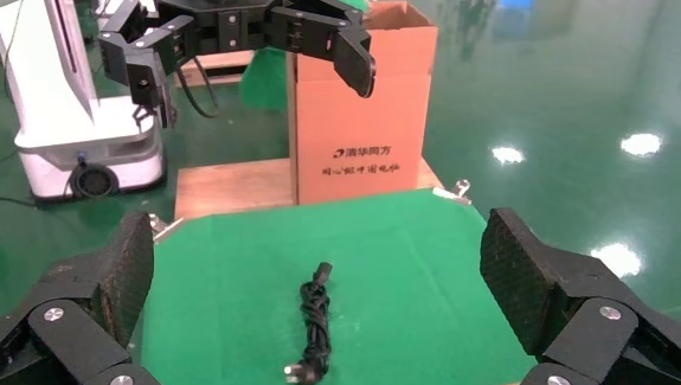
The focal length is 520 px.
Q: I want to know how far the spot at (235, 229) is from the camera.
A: 91.5 centimeters
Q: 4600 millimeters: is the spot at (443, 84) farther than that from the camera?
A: no
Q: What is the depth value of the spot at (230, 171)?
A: 234.9 centimeters
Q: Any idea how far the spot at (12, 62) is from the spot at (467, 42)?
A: 275.9 centimeters
